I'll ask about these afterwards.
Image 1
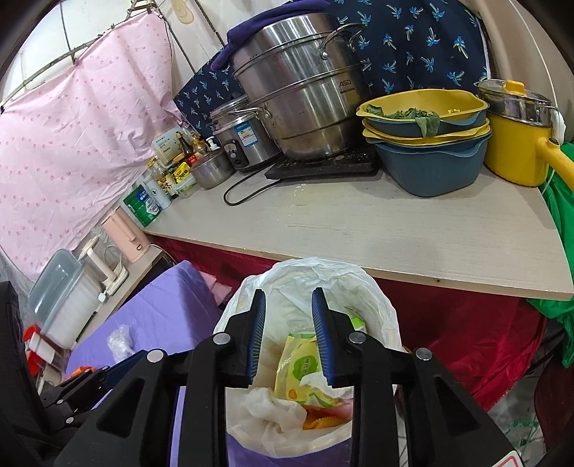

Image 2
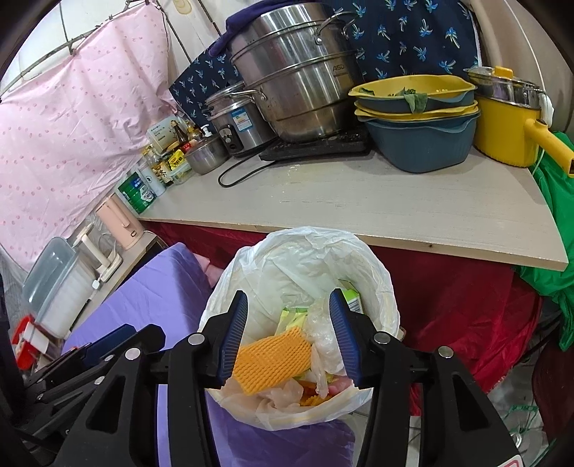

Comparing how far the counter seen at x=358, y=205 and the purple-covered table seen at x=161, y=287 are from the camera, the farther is the purple-covered table.
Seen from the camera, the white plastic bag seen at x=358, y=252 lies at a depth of 25.3 cm.
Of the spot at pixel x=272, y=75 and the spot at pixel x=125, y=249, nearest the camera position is the spot at pixel x=272, y=75.
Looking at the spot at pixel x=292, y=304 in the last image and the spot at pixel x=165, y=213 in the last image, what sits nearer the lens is the spot at pixel x=292, y=304 in the last image.
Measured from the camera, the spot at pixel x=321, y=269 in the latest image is 33.6 cm away.
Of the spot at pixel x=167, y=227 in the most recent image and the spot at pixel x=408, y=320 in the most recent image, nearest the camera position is the spot at pixel x=408, y=320 in the most recent image.
